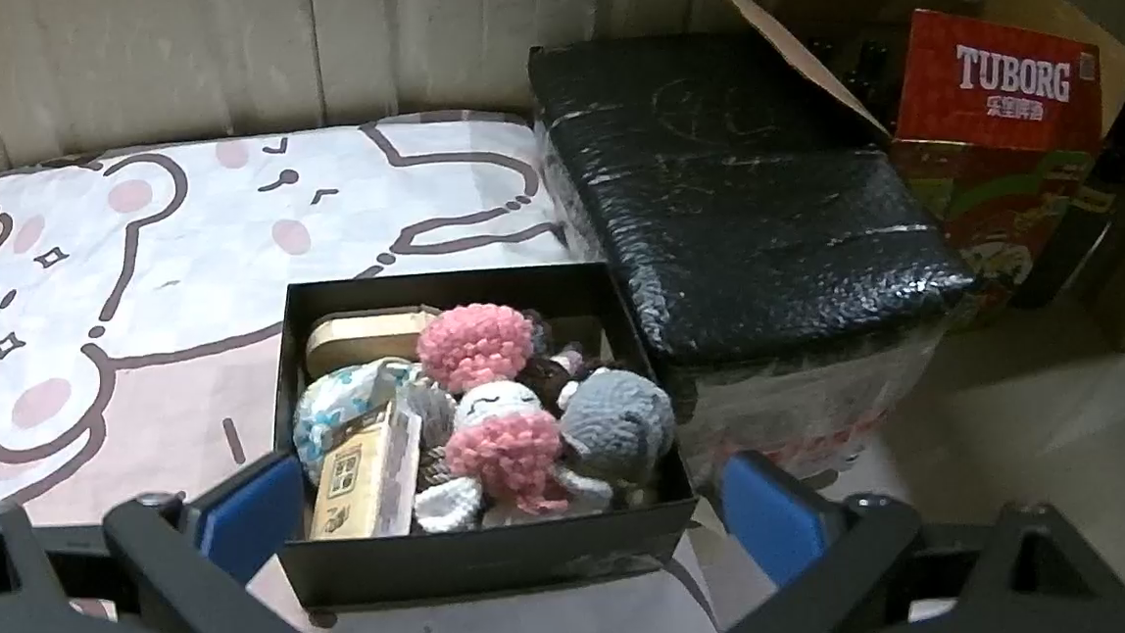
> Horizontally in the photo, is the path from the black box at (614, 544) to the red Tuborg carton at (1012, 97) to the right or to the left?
Right.
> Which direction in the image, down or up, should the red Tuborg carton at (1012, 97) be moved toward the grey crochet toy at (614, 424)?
Down.
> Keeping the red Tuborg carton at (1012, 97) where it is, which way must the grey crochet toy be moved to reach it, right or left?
Right.
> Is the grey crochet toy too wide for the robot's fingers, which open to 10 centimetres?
No.
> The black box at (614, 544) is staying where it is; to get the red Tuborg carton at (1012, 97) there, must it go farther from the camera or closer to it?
Closer.
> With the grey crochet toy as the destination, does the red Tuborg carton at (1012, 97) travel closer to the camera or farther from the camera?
Closer.
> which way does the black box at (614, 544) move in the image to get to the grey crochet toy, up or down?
Up.
